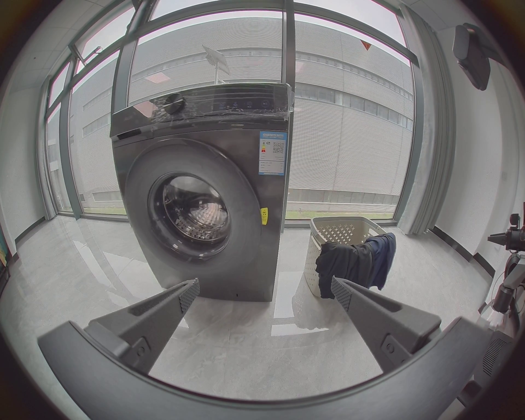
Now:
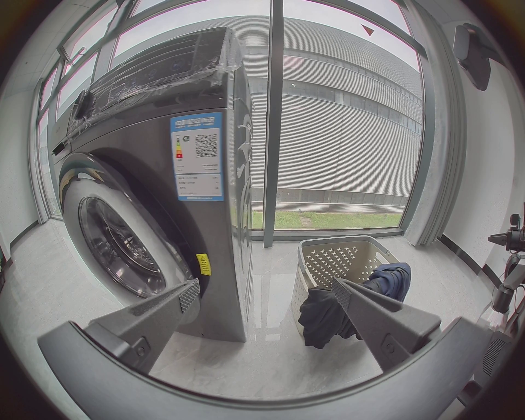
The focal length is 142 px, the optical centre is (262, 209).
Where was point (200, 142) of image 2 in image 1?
[275, 145]
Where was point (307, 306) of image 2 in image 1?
[321, 257]
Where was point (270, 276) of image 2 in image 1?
[284, 253]
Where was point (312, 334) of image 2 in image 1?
[326, 280]
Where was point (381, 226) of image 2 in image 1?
[376, 218]
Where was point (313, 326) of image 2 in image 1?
[326, 271]
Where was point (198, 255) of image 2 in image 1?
[262, 209]
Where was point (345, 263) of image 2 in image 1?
[345, 239]
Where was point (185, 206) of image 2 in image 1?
[262, 178]
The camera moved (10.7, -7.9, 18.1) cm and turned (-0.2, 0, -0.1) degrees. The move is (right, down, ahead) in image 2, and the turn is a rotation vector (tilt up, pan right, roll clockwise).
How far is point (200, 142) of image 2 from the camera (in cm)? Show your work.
Match in image 1: (275, 145)
Lens distortion: too large to triangulate
Depth by eye ≈ 15.0 cm
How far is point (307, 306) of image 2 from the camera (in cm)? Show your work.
Match in image 1: (321, 257)
Lens distortion: too large to triangulate
Depth by eye ≈ 32.2 cm
